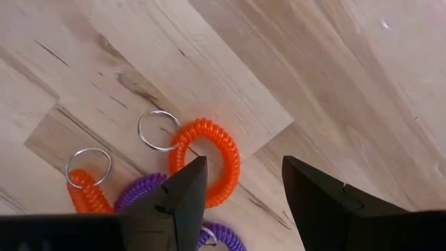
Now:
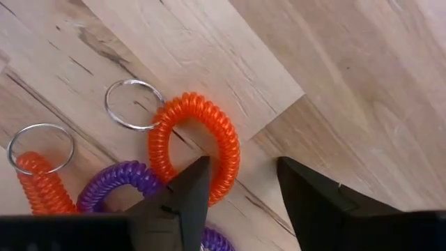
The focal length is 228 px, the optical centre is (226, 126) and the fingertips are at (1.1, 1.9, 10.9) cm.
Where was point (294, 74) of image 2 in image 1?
[286, 106]
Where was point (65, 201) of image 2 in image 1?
[106, 208]
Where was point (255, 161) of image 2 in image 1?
[255, 171]
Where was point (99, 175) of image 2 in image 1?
[130, 185]
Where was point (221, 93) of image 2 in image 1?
[229, 121]
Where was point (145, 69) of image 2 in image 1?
[169, 103]
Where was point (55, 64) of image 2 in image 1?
[97, 100]
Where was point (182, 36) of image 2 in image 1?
[199, 79]
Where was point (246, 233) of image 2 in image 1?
[249, 227]
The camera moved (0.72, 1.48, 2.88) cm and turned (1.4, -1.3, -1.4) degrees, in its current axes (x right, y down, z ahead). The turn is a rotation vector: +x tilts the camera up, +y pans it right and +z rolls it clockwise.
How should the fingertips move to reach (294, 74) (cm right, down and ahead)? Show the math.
Match in image 1: (286, 106)
Lens distortion: small
Corrected for the turn = (286, 106) rotated by (-1.4, 1.3, 1.4) degrees = (292, 113)
Parallax in y = 113 - 74 = 39 px
Pixels from centre = 113 - 126 = -13 px
Depth = (focal length * move down - pixels from centre * move ahead) / parallax = (228 * 1.48 - (-13) * 2.88) / 39 = (337.44 - (-37.44)) / 39 = 374.88 / 39 = 9.6 cm
Right of the camera = (x - centre x) * depth / focal length = (294 - 226) * 9.6 / 228 = 2.9 cm
Down from the camera = (y - centre y) * depth / focal length = (74 - 126) * 9.6 / 228 = -2.2 cm
Offset = (right, down, depth) - fingertips = (2.9, -2.2, 9.6) - (1.1, 1.9, 10.9) = (1.8, -4.1, -1.3) cm
Between the fingers? no
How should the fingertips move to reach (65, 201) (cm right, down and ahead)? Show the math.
Match in image 1: (106, 208)
Lens distortion: small
Corrected for the turn = (106, 208) rotated by (-1.4, 1.3, 1.4) degrees = (109, 210)
Parallax in x = 109 - 65 = 44 px
Pixels from centre = 109 - 226 = -117 px
Depth = (focal length * move right - pixels from centre * move ahead) / parallax = (228 * 0.72 - (-117) * 2.88) / 44 = (164.16 - (-336.96)) / 44 = 501.12 / 44 = 11.4 cm
Right of the camera: about -8.2 cm
Down from the camera: about 3.8 cm
Offset = (right, down, depth) - fingertips = (-8.2, 3.8, 11.4) - (1.1, 1.9, 10.9) = (-9.3, 1.9, 0.5) cm
Between the fingers? no
